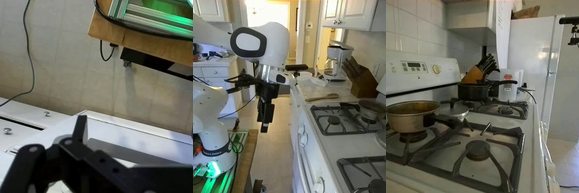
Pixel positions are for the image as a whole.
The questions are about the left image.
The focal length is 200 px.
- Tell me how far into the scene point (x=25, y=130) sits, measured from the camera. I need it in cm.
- 95.1 cm.
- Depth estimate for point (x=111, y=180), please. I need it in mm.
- 79 mm.
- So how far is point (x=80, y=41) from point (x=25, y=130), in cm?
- 67.4 cm.
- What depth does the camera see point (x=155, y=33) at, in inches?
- 19.4 in.
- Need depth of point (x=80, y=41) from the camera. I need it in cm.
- 129.8 cm.
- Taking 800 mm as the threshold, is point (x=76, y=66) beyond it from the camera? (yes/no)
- Yes.
